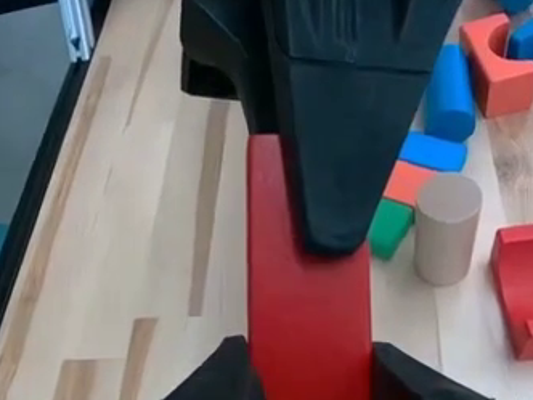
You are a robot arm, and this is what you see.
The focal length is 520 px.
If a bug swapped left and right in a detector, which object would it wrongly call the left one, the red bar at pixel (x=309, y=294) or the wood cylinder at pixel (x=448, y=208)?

the wood cylinder

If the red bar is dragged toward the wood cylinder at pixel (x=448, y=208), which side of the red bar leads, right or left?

right

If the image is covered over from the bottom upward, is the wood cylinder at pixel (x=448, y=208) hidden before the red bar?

no

